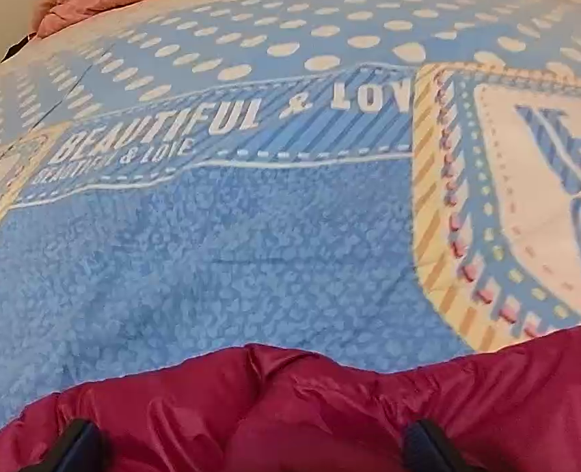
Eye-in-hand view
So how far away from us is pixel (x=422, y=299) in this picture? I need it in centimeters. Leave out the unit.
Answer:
15.1
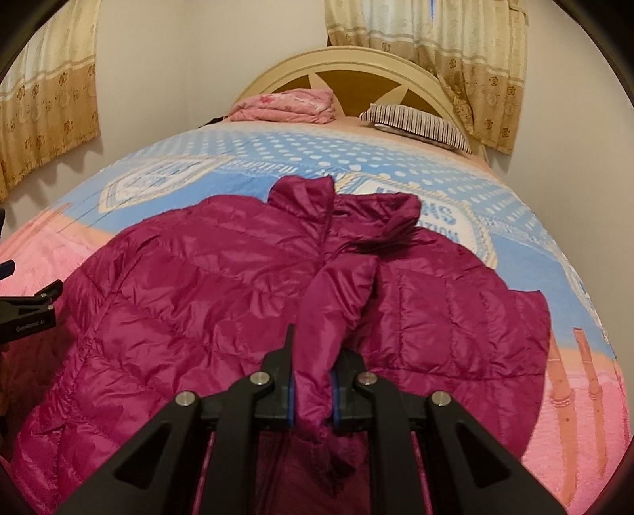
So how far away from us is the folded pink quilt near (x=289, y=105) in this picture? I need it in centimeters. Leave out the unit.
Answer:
106.4
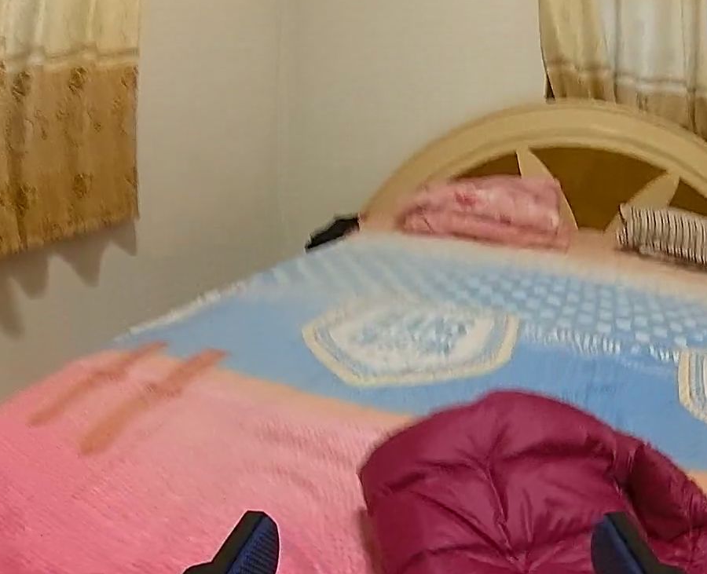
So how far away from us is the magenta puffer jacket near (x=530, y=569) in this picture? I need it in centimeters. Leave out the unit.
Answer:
20.3
